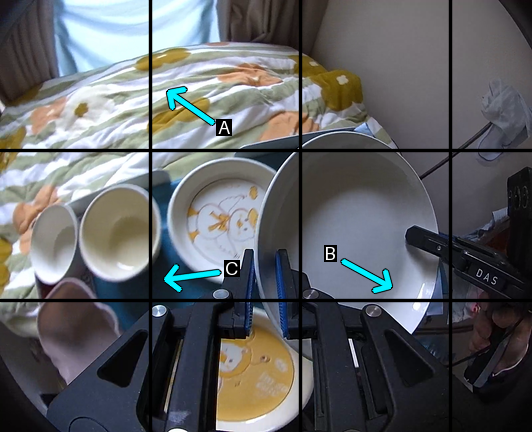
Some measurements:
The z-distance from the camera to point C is nine inches.
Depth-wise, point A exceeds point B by eighteen inches.
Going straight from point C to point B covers ten inches.
